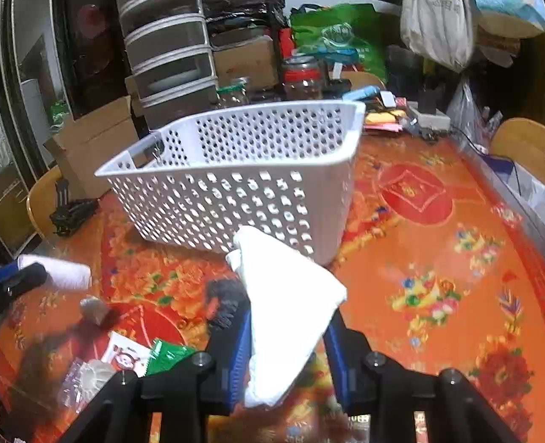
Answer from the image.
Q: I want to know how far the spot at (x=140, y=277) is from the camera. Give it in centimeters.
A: About 28.9 cm from the camera.
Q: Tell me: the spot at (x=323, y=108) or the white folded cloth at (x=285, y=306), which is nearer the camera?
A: Should be the white folded cloth at (x=285, y=306).
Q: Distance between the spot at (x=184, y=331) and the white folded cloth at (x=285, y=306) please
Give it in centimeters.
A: Just about 15.9 cm.
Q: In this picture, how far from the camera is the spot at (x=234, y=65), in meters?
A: Maybe 0.904 m.
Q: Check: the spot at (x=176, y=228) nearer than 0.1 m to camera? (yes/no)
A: No
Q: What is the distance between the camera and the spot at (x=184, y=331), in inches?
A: The depth is 8.6 in.
